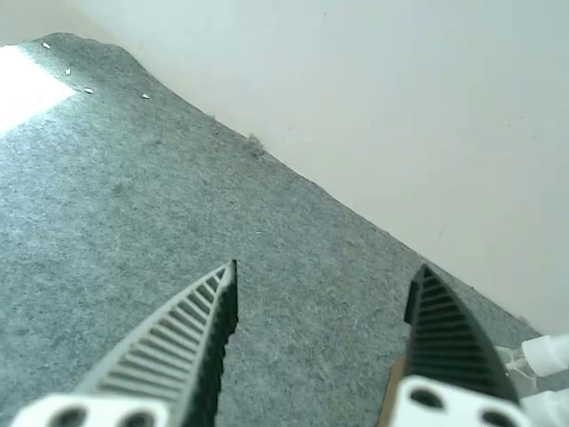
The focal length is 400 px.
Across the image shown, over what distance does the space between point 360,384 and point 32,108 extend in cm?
37.6

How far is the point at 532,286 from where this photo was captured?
0.472m

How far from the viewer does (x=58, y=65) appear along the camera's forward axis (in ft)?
1.425

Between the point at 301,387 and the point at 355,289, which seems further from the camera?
the point at 355,289

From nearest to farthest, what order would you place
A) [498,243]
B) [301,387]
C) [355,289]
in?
[301,387] < [355,289] < [498,243]

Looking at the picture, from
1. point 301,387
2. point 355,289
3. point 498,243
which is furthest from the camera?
point 498,243

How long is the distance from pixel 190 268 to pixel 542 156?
0.359 meters

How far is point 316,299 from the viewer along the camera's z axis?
0.349 m

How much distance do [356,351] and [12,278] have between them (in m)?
0.255

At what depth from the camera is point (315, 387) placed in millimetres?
295

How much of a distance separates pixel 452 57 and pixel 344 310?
268 mm

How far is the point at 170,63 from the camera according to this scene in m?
0.543

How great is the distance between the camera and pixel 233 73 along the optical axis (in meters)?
0.511

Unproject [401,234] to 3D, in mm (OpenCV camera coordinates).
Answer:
(151, 23, 515)

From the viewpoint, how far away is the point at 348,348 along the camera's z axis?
1.083ft

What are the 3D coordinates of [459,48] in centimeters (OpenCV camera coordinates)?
(17.0, -16.2, 39.1)

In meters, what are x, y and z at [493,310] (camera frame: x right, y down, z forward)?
(0.252, 0.113, 0.484)

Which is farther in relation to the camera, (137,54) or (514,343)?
(137,54)

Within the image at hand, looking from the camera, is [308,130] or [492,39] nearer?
[492,39]

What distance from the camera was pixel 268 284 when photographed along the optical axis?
339mm

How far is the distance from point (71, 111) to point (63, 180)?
9.7 centimetres

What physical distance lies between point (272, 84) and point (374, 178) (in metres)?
0.171

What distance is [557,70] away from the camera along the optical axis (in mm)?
365
